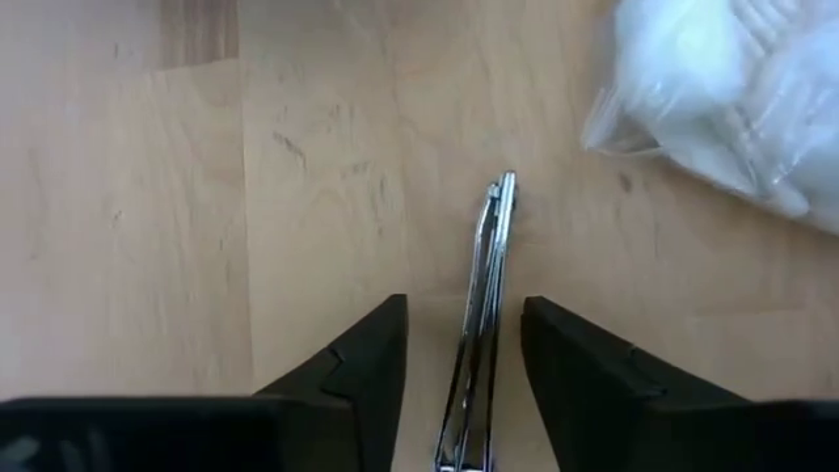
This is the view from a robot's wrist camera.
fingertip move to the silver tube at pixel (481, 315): 0.5cm to the right, then 0.1cm down, then 0.1cm back
